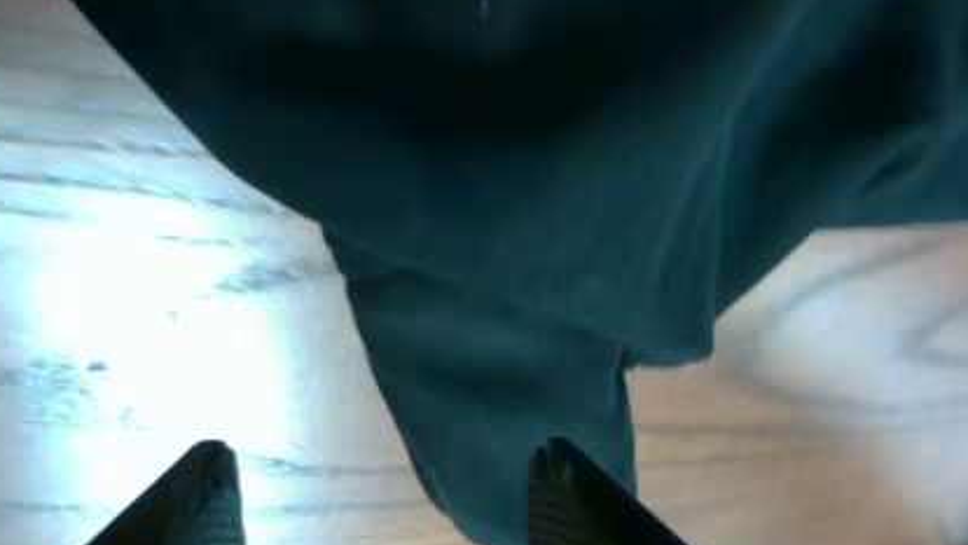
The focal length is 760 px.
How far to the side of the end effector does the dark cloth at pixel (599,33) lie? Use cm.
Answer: right 4.3 cm
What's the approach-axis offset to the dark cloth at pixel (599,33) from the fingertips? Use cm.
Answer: 7.8 cm
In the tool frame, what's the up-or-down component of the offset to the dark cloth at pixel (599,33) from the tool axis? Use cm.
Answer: up 3.8 cm
